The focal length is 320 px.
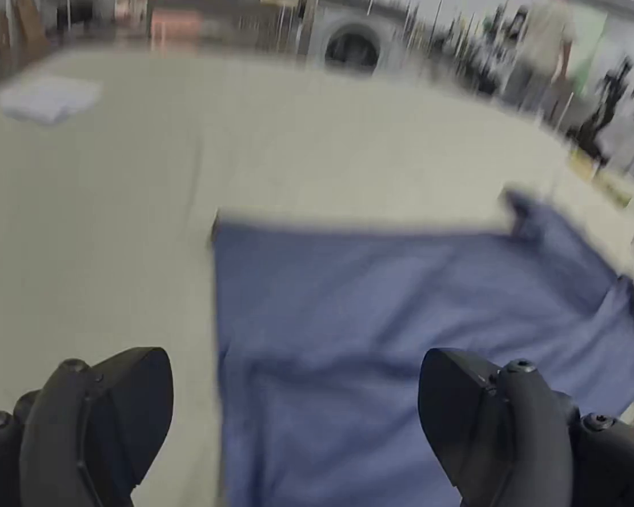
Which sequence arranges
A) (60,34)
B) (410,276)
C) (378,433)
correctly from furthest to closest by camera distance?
(60,34)
(410,276)
(378,433)

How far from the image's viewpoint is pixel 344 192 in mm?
466

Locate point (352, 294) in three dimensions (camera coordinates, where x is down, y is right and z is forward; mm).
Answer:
(43, 37, 335)

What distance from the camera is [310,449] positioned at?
22.3 centimetres

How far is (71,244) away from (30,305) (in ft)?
0.279

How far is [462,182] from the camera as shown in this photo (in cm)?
58.1

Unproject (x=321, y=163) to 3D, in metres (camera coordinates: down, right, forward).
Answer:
(-0.146, 0.008, 0.510)

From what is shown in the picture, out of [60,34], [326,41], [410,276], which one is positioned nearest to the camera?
[410,276]

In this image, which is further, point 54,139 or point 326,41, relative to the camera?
point 326,41

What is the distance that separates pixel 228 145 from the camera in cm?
48.6

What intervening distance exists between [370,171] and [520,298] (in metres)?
0.308

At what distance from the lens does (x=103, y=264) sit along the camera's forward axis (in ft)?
0.925

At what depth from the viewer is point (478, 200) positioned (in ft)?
1.801

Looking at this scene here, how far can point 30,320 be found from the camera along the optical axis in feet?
0.705

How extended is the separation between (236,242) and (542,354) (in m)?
0.374

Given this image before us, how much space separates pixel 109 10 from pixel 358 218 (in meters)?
6.630

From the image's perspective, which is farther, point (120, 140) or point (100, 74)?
point (100, 74)

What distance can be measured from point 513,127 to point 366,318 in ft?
3.721

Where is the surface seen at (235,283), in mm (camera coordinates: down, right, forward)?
(31, -79, 311)

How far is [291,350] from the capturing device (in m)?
0.277

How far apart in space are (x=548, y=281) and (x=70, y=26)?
245.09 inches

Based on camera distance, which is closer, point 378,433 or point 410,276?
point 378,433

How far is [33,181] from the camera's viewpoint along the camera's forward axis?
320 mm
